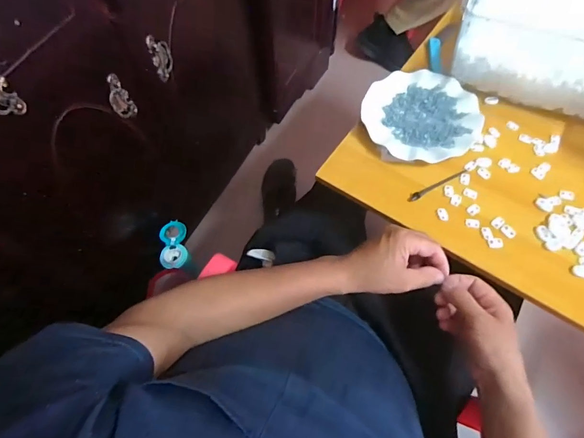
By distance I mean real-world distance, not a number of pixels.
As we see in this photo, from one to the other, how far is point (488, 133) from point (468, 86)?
9.2cm

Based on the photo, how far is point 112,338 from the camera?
307mm

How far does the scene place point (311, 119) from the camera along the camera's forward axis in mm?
1268

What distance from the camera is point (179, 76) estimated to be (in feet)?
2.478

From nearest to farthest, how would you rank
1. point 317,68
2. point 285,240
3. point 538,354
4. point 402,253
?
1. point 402,253
2. point 285,240
3. point 538,354
4. point 317,68

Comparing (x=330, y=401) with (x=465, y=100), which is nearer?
(x=330, y=401)

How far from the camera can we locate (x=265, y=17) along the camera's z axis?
84.0cm

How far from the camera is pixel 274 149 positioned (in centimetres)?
122.9

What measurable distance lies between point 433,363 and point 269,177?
2.395 feet

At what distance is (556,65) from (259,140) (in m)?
0.743

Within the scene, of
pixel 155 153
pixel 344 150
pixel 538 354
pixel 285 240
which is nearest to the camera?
pixel 285 240

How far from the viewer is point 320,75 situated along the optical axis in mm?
1264

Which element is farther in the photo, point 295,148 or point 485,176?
point 295,148

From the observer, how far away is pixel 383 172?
1.867 feet

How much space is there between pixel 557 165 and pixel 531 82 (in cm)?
13.1

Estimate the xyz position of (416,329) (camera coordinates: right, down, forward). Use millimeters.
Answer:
(176, 157, 525)

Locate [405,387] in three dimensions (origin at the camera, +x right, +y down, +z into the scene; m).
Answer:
(0.130, 0.192, 0.420)

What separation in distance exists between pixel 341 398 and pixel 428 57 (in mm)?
609

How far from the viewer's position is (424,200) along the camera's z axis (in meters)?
0.544

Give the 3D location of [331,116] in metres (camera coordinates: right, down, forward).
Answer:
(0.138, -0.357, 1.294)

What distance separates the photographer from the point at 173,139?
0.826 meters

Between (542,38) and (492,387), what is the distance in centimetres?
63.4

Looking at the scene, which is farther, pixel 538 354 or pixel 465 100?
pixel 538 354
